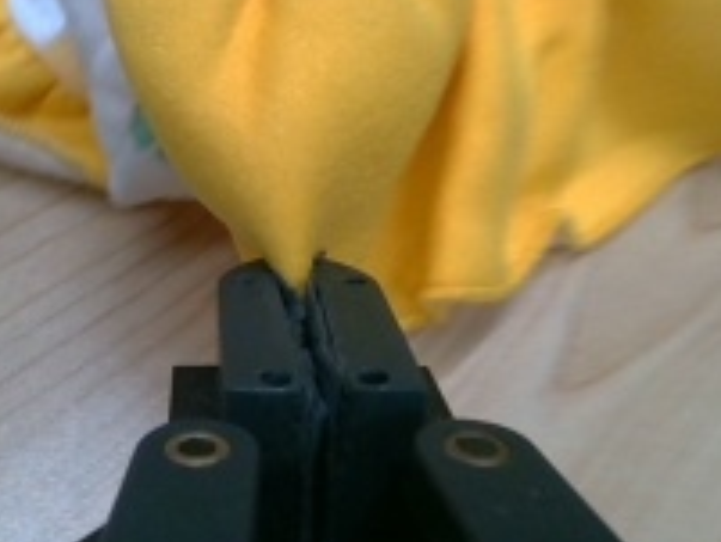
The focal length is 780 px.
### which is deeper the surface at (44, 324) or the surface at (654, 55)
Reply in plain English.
Checking the surface at (44, 324) against the surface at (654, 55), the farther from the camera turns out to be the surface at (654, 55).

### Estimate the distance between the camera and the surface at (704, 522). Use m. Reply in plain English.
The distance between the camera and the surface at (704, 522) comes out to 0.156 m.

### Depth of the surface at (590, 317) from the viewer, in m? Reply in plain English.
From the viewpoint of this photo, the surface at (590, 317) is 0.171 m away.

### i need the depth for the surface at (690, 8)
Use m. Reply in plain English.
The surface at (690, 8) sits 0.167 m from the camera.

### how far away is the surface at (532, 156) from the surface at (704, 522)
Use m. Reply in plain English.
The estimated distance from the surface at (532, 156) to the surface at (704, 522) is 0.075 m.

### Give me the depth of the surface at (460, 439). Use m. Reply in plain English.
The z-distance from the camera to the surface at (460, 439) is 0.077 m.

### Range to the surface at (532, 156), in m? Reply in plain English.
The depth of the surface at (532, 156) is 0.161 m.

